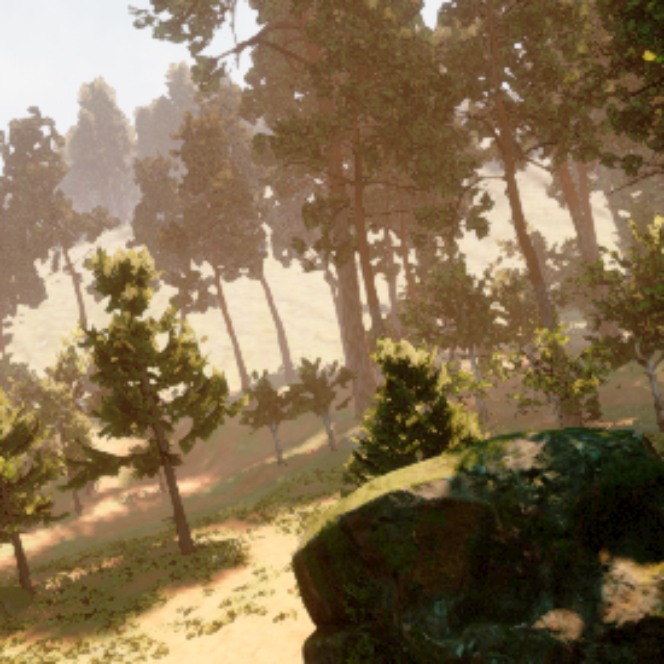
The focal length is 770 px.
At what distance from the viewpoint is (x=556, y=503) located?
9.72 meters

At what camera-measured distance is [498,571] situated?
9868mm

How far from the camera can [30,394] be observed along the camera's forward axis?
5405 centimetres

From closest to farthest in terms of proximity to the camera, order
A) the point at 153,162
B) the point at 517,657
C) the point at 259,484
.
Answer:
the point at 517,657, the point at 259,484, the point at 153,162

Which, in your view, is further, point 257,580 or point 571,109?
point 571,109

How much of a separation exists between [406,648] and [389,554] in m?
1.19

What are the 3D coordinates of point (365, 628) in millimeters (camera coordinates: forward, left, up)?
(11087, -422, -4165)

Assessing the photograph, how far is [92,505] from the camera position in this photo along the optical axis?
50070mm

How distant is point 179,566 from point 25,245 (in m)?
53.1

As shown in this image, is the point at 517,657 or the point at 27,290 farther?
the point at 27,290

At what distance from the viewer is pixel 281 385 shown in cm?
7408

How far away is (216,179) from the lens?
207 ft

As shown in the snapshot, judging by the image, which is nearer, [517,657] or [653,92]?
[517,657]

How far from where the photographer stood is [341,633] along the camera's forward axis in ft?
37.6

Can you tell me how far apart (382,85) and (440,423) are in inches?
1216

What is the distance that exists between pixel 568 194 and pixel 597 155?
50.1 ft

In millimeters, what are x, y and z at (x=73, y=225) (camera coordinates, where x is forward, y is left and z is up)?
(74855, 25983, 10657)

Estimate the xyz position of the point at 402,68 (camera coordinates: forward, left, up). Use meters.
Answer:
(40.69, -3.52, 13.91)

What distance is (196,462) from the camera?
5625 centimetres

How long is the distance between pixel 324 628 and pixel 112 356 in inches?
607

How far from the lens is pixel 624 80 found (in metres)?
59.9

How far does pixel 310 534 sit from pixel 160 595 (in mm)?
14430

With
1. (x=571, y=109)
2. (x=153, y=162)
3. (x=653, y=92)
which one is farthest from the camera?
(x=153, y=162)
